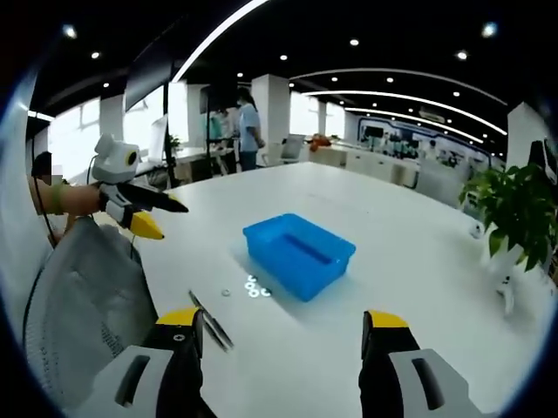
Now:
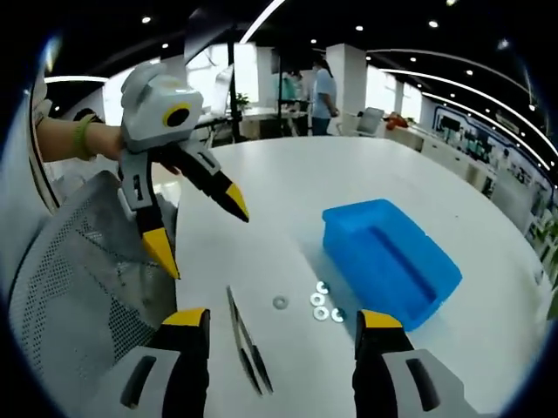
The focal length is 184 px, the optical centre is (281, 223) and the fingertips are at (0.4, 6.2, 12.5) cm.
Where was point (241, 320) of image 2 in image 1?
[203, 306]
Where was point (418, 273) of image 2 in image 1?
[320, 254]
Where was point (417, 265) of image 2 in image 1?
[321, 251]
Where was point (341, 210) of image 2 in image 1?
[257, 226]
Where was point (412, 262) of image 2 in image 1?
[318, 250]
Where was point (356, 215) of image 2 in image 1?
[269, 228]
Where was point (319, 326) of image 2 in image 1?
[254, 301]
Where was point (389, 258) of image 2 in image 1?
[299, 252]
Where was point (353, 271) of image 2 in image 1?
[271, 264]
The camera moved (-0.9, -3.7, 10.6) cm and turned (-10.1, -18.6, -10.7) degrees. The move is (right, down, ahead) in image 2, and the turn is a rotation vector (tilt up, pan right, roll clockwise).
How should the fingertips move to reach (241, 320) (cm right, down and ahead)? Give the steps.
In image 1: (203, 306)
Lens distortion: large, but it has little effect on this depth
With the camera's turn undone = (203, 306) rotated by (10.1, 18.6, 10.7) degrees = (260, 256)
Shift in y = 256 - 320 = -64 px
Pixels from centre = 256 - 223 = 33 px
Depth = (focal length · move down - pixels from centre · move ahead) / shift = (184 · (-3.7) - 33 · 10.6) / (-64) = (-680.8 - 349.8) / (-64) = -1030.6 / (-64) = 16.1 cm
Right of the camera ≈ -3.9 cm
Down from the camera ≈ 9.6 cm
From the fingertips = (right, down, depth) - fingertips = (-3.9, 9.6, 16.1) - (0.4, 6.2, 12.5) = (-4.3, 3.4, 3.6) cm
Between the fingers? no
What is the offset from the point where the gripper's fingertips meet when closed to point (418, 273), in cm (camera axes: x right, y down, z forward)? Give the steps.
In image 1: (320, 254)
Lens distortion: too large to triangulate
Estimated depth ≈ 19.1 cm
Right of the camera ≈ 18.5 cm
Down from the camera ≈ 6.6 cm
From the fingertips = (right, down, depth) - fingertips = (18.5, 6.6, 19.1) - (0.4, 6.2, 12.5) = (18.1, 0.4, 6.6) cm
Between the fingers? no
